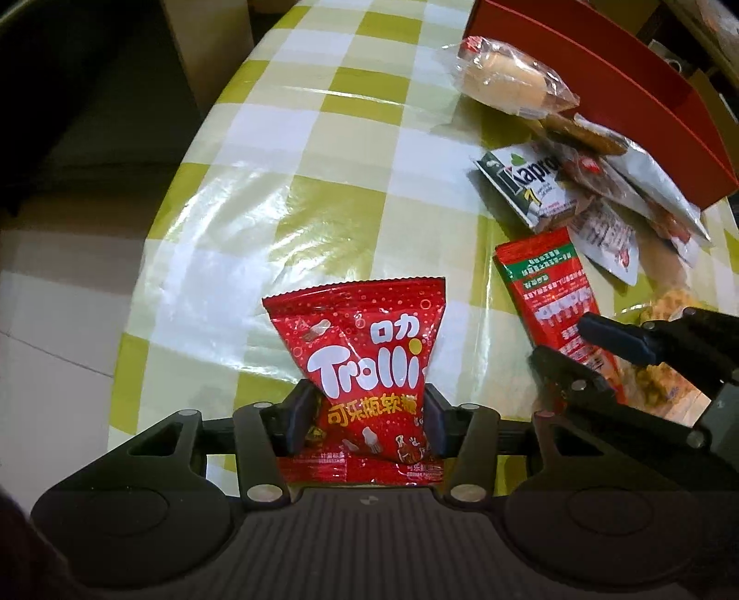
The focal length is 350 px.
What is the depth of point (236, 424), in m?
0.088
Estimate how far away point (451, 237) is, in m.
0.189
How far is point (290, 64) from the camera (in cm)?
21.3
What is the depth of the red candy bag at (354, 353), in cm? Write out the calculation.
Real span ≈ 7.0 cm
Opposite edges: (354, 282), (354, 453)
Span in the image = 453 - 282 = 171 px
Distance from the camera = focal length × real span / span in the image = 350 × 7.0 / 171 = 14.3 cm
